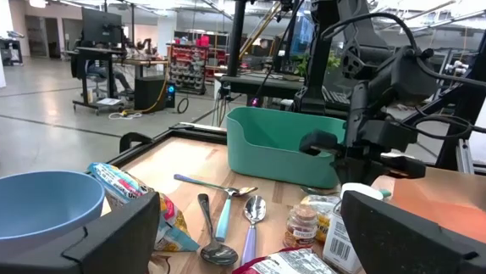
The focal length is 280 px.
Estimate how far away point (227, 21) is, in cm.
475.0
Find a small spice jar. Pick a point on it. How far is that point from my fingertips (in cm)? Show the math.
Where the fingertips would meet: pixel (252, 202), depth ~ 11.0 cm
Small spice jar: pixel (300, 232), depth ~ 36.0 cm
Forward = object depth - fingertip depth = 36.0 - 11.0 = 25.0 cm
Right of the fingertips ~ 8.7 cm
Down from the fingertips ~ 8.3 cm
Distance = sqrt(forward**2 + right**2 + down**2) = sqrt(25.0**2 + 8.7**2 + 8.3**2) = 27.7 cm
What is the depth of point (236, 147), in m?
0.536
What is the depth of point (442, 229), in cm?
7.2
